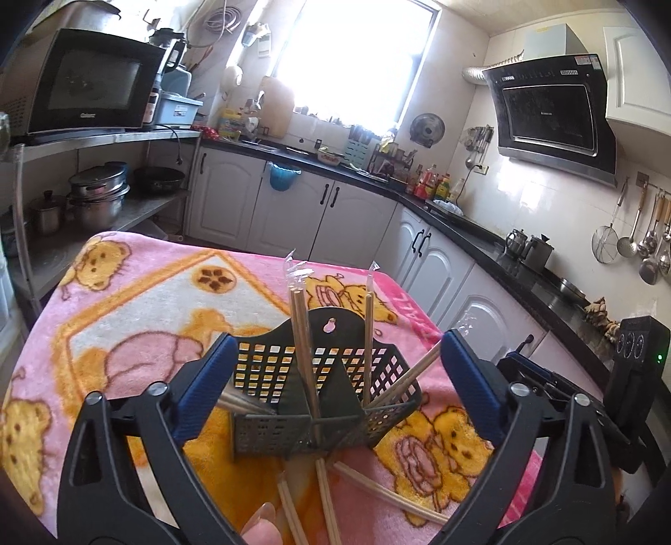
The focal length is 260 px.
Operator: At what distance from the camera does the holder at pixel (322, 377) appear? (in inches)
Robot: 10.5
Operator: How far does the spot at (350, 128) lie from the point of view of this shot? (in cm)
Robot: 179.7
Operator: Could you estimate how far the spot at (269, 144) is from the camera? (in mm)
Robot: 1705
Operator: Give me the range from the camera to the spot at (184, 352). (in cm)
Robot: 29.2
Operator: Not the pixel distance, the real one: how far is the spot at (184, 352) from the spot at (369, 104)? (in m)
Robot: 2.134
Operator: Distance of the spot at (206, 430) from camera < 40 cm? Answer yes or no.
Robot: yes
